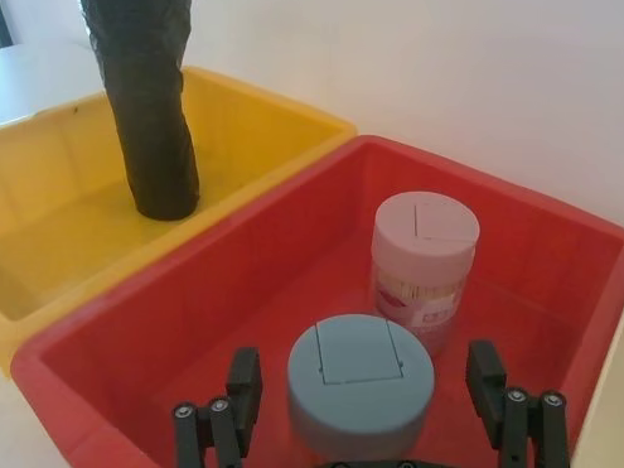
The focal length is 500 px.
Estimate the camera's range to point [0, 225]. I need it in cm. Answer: 33cm
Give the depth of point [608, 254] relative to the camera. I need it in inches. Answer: 10in
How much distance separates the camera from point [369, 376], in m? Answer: 0.16m
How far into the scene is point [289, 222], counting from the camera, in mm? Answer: 282mm
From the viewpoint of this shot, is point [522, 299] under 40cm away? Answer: yes
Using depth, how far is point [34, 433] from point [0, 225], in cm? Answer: 16cm
